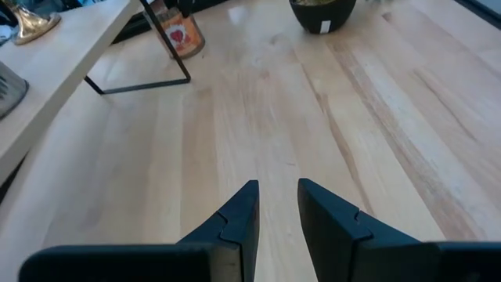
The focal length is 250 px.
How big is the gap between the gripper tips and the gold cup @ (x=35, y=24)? Distance is 39.3 centimetres.
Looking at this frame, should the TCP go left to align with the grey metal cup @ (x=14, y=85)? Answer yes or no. yes
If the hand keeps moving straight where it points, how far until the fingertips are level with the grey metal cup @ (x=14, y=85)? About 12.7 centimetres along the axis.
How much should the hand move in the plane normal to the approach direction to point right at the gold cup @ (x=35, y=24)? The gripper should go 28.7 centimetres left and 8.9 centimetres up.
